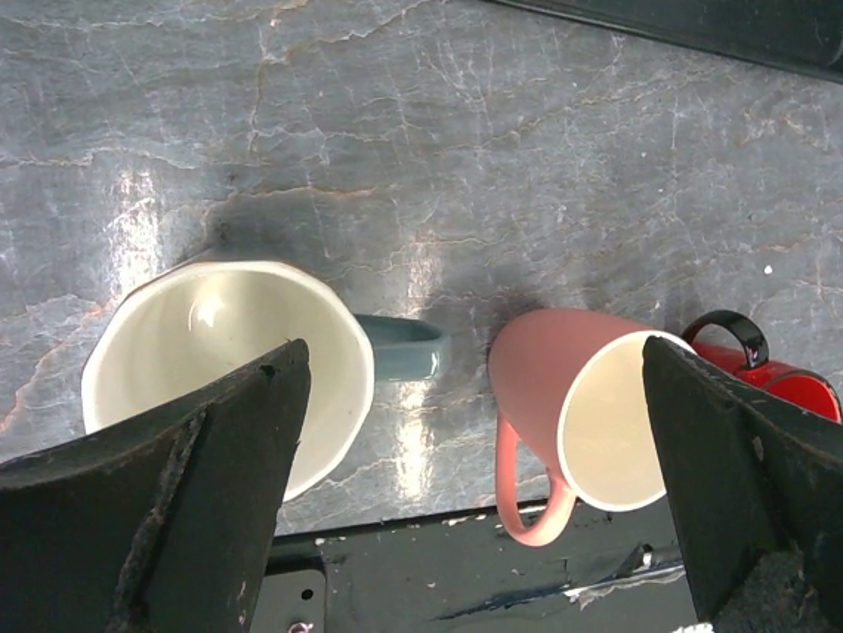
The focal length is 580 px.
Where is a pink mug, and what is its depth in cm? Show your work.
Position in the image: (567, 380)
Opposite edges: (555, 538), (597, 314)
Span in pixels = √((597 - 555)² + (538 - 314)²) = 228 px
Actual span ≈ 10.3 cm
Depth = focal length × actual span / span in pixels = 580 × 10.3 / 228 = 26.2 cm
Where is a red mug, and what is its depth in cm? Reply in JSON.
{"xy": [800, 388], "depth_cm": 31.9}
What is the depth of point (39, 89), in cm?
23.8
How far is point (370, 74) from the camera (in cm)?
28.8
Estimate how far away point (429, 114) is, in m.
0.302
